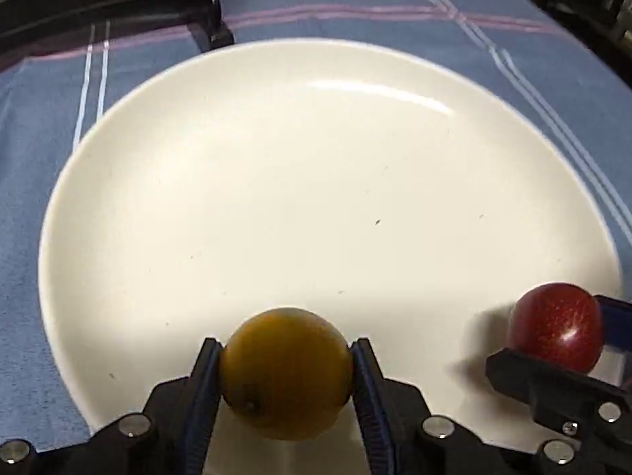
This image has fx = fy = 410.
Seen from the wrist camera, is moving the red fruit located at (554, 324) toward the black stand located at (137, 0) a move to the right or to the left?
Left
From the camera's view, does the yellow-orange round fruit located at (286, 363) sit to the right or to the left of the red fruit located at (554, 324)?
Left
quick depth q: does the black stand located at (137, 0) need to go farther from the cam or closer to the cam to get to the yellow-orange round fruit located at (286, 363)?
Closer
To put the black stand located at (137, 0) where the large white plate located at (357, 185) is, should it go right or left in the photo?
Right
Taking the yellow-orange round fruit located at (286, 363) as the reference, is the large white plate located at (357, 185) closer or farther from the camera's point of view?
Farther
